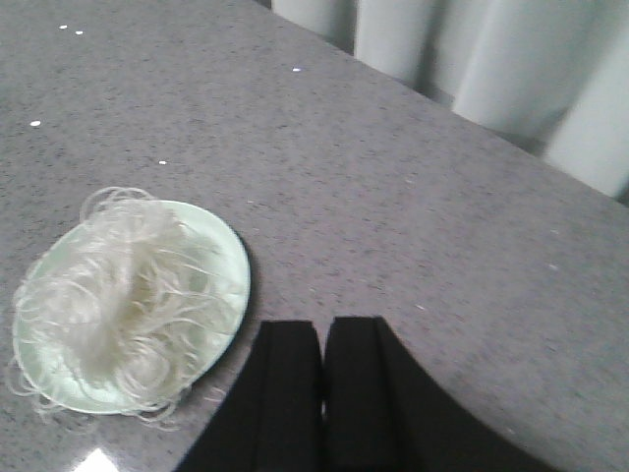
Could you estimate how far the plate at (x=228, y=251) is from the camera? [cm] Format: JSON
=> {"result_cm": 41.7}
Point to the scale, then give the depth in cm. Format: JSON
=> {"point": null, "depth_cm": null}
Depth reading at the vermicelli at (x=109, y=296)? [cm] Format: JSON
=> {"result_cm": 32.4}
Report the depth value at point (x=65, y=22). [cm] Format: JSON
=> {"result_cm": 61.8}
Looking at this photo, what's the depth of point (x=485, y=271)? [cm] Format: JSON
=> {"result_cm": 41.1}
